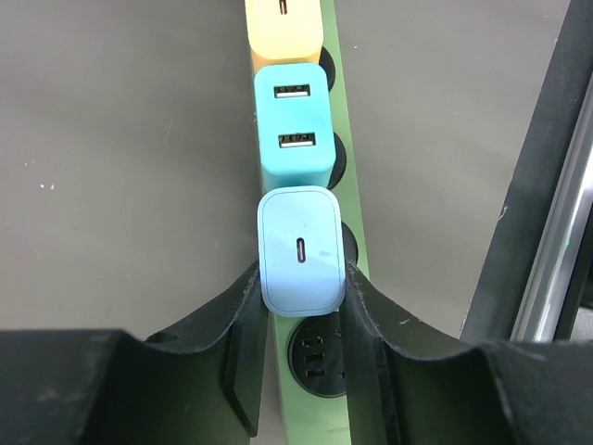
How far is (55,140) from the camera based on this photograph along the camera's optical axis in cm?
19.6

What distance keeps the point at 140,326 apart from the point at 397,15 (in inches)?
9.19

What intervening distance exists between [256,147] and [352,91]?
0.066 meters

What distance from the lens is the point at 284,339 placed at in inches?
6.51

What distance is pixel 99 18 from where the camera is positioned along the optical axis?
20.6 centimetres

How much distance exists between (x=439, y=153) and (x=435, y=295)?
8.2 centimetres

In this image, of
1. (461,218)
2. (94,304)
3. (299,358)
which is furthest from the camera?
(461,218)

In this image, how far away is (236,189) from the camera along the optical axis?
0.201 meters

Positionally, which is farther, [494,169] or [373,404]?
[494,169]

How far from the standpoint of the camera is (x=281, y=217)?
12.6 centimetres

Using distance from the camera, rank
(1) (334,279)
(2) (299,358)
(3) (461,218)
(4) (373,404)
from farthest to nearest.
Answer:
(3) (461,218) → (2) (299,358) → (1) (334,279) → (4) (373,404)

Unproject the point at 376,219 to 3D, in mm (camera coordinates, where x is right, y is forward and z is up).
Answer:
(43, 205, 2)

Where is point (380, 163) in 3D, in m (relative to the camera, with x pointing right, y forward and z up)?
(0.046, 0.208, 0.034)

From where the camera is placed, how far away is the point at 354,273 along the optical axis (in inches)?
4.94

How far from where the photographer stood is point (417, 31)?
0.219 meters

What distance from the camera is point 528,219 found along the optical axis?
0.224 metres

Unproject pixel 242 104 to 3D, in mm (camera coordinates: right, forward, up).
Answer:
(-34, 207, 68)

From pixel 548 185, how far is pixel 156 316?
0.811 ft

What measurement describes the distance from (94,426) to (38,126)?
0.215 m

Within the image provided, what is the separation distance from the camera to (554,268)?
0.689ft

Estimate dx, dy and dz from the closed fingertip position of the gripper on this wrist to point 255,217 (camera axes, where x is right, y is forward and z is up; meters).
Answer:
(-0.026, 0.051, 0.022)

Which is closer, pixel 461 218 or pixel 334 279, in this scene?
pixel 334 279

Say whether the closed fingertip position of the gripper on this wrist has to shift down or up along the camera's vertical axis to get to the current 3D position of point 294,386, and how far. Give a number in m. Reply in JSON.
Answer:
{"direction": "down", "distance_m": 0.056}

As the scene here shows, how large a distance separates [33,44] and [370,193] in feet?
0.680

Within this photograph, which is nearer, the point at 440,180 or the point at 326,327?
the point at 326,327

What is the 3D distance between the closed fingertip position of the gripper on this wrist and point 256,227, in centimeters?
6.0

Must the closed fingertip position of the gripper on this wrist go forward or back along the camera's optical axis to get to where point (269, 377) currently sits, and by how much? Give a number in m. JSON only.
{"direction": "forward", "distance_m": 0.041}
